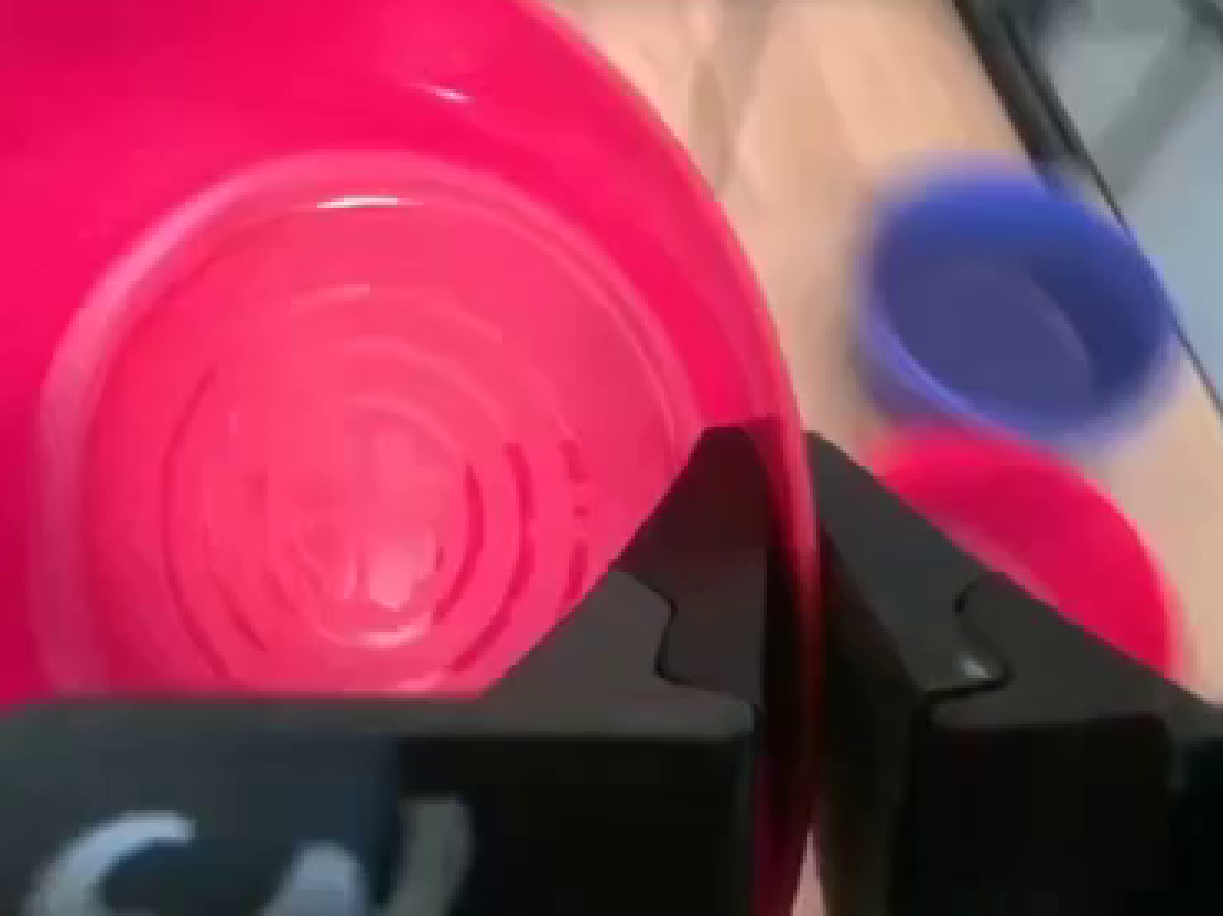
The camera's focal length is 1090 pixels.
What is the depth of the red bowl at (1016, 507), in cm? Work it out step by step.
Real span ≈ 11.8 cm
Edge pixels: (896, 433), (1172, 609)
Apparent span = √((1172 - 896)² + (609 - 433)²) = 327 px
Distance = focal length × real span / apparent span = 1090 × 11.8 / 327 = 39.3 cm
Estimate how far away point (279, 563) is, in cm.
14.7
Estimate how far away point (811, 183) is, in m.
0.622
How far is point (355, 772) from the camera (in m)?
0.036
